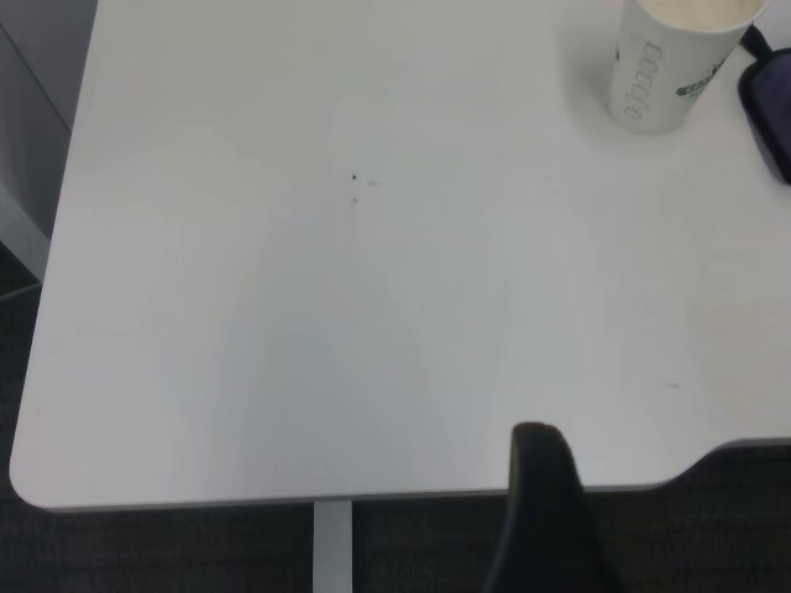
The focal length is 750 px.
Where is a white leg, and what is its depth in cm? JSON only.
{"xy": [330, 515], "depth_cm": 130.9}
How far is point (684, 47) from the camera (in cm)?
47.4
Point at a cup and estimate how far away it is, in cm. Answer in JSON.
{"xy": [665, 62], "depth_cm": 49.2}
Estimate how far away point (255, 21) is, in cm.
64.0
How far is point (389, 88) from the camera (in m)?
0.605
